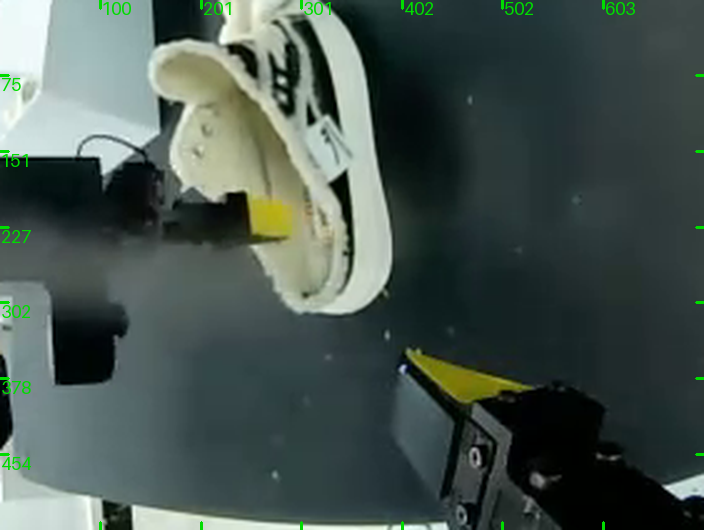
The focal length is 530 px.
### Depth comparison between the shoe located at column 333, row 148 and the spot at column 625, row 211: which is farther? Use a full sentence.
Of the two, the shoe located at column 333, row 148 and the spot at column 625, row 211, the farther is the shoe located at column 333, row 148.

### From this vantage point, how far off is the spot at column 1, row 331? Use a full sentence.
The spot at column 1, row 331 lies at roughly 103.3 centimeters from the camera.

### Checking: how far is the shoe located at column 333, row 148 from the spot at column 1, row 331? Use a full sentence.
Taking depth into account, the shoe located at column 333, row 148 and the spot at column 1, row 331 are 109.4 centimeters apart.

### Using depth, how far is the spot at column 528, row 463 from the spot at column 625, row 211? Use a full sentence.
Measured in 3D, the distance from the spot at column 528, row 463 to the spot at column 625, row 211 is 23.3 centimeters.

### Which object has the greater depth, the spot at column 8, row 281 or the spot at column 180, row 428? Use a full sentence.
Comparing how far the spot at column 8, row 281 and the spot at column 180, row 428 are from the camera, the farther is the spot at column 180, row 428.

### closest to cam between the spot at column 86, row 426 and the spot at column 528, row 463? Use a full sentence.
Between the spot at column 86, row 426 and the spot at column 528, row 463, the lens is nearest to the spot at column 528, row 463.

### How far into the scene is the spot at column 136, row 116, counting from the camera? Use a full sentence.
The spot at column 136, row 116 sits 48.5 centimeters from the camera.

